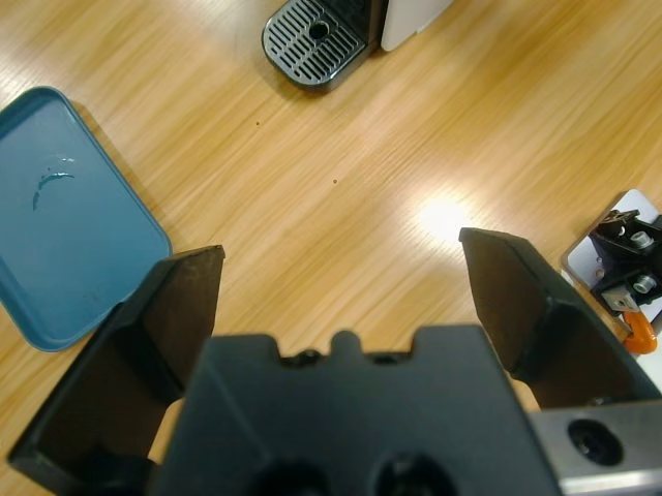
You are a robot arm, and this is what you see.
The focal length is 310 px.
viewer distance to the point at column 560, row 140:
0.32 m
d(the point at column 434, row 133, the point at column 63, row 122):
0.38 m
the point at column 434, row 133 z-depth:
0.31 m
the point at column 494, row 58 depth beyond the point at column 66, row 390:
0.26 m
